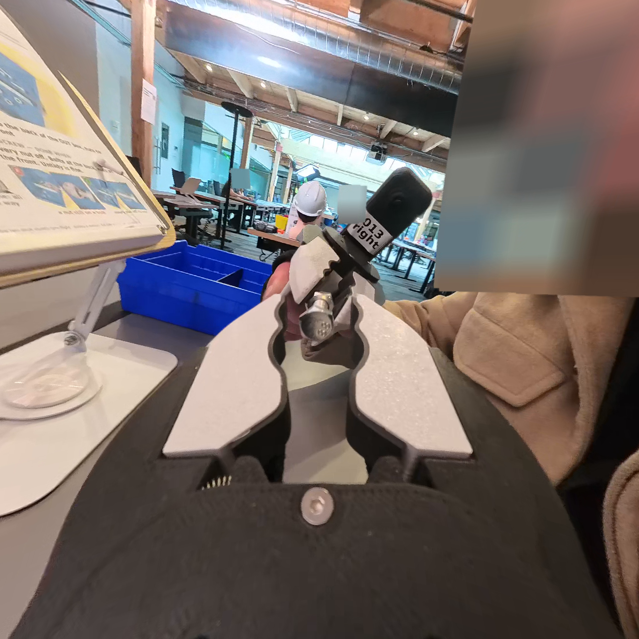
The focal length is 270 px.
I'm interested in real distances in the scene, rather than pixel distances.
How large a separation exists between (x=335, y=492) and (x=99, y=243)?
0.886ft

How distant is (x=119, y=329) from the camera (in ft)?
1.360

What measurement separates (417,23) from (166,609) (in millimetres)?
4782

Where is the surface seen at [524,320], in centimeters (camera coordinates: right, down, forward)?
(23.2, 0.1, 30.4)

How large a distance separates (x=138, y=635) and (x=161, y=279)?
460 mm

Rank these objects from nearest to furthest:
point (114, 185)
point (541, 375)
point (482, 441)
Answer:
point (482, 441) → point (541, 375) → point (114, 185)

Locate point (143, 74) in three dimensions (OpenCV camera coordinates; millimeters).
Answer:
(-2188, -3047, 3328)

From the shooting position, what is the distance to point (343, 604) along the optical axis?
0.038 m

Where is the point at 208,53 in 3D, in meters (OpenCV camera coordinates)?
(-1.462, -3.515, 3.542)

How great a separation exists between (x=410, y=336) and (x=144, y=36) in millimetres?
5089

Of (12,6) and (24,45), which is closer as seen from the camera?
(24,45)

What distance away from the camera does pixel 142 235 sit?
0.272 m

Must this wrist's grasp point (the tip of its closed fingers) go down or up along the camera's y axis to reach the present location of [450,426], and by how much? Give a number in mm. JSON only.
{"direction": "down", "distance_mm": 37}

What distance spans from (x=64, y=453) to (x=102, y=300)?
167mm

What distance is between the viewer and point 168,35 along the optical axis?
3.488 metres

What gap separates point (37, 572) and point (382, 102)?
15.729ft

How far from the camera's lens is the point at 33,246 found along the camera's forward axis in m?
0.171

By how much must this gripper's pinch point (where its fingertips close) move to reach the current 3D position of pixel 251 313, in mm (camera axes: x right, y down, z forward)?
(-28, 8, -33)

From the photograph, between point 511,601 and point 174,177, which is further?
point 174,177

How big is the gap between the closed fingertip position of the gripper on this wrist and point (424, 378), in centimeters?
7.5

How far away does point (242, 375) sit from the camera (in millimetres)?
81

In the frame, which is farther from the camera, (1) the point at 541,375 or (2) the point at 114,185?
(2) the point at 114,185

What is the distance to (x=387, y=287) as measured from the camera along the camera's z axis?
4.688 meters

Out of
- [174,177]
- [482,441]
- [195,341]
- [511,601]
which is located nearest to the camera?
[511,601]

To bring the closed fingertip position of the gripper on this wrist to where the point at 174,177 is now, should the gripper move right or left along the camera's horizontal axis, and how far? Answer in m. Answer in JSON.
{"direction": "left", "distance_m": 2.189}

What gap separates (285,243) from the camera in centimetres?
180.9

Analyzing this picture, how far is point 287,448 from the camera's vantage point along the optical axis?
0.294 metres
